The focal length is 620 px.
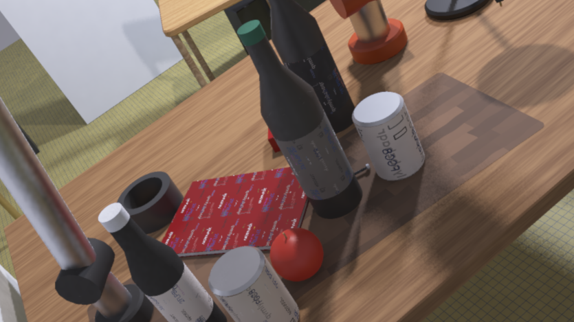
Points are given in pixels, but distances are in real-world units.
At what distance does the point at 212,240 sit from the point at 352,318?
0.953ft

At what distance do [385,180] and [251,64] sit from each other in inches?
22.62

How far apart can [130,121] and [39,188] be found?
219.4 cm

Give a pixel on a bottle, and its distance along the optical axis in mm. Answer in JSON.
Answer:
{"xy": [302, 130], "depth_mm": 798}

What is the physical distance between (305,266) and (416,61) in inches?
19.37

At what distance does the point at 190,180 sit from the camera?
1127 mm

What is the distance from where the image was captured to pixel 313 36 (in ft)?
3.121

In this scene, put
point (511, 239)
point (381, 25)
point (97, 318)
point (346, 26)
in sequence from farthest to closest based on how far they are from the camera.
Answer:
point (346, 26)
point (381, 25)
point (97, 318)
point (511, 239)

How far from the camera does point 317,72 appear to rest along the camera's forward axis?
978mm

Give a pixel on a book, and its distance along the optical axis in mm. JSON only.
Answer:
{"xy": [236, 213], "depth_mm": 980}

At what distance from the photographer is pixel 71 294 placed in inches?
32.63

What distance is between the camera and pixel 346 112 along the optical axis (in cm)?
103.3

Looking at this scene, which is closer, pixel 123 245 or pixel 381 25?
pixel 123 245

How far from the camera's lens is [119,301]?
2.842 ft

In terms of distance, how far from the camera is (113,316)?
0.871 metres

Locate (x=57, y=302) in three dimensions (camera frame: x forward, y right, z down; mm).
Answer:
(1019, -376, 232)

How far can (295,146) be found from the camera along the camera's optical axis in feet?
2.668

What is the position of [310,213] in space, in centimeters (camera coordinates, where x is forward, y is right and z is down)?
(92.1, 3.4, 7.8)

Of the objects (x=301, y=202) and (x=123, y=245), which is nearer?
(x=123, y=245)
